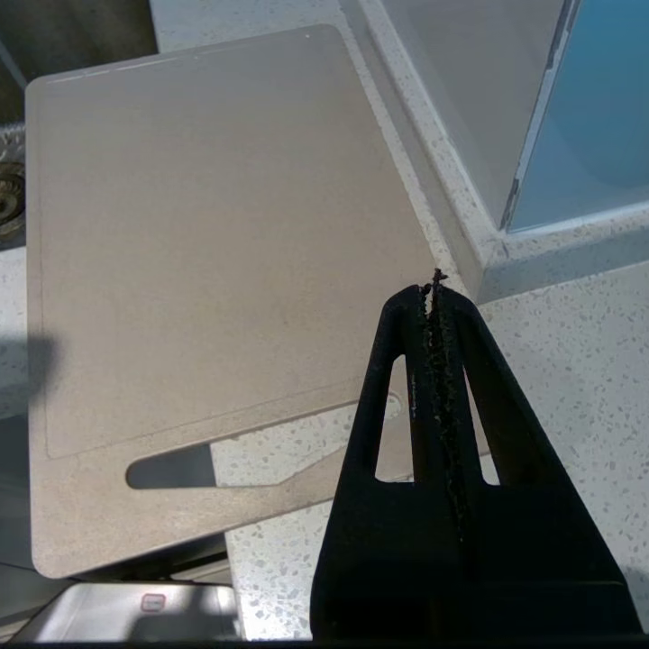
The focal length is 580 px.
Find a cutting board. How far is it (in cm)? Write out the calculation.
Location: (228, 242)
Opposite edges: (30, 330), (431, 256)
Size in pixels = sqrt((431 - 30)**2 + (330 - 256)**2) = 408 px
Physical size ~ 24.7 cm
Distance from the camera = focal length * physical size / size in pixels = 580 * 24.7 / 408 = 35.1 cm
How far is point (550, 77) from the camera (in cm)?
23.4
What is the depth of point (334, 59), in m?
0.459
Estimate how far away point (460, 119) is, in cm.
33.4
